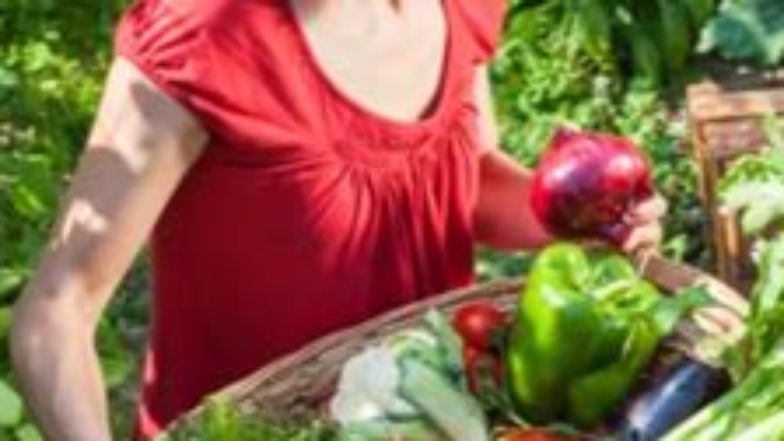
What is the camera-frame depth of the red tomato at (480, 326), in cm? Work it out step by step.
Opposite edges: (452, 323), (509, 323)
True size across the view ≈ 8.2 cm
Size in pixels = 509 − 452 = 57 px
Focal length ≈ 2620 px
Depth = focal length × true size ÷ size in pixels = 2620 × 8.2 ÷ 57 = 376.9 cm
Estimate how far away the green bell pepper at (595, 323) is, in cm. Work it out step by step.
Opposite edges: (630, 257), (521, 417)
True size across the view ≈ 26.5 cm
Size in pixels = √((630 − 521)² + (417 − 257)²) = 194 px
Depth = focal length × true size ÷ size in pixels = 2620 × 26.5 ÷ 194 = 357.9 cm
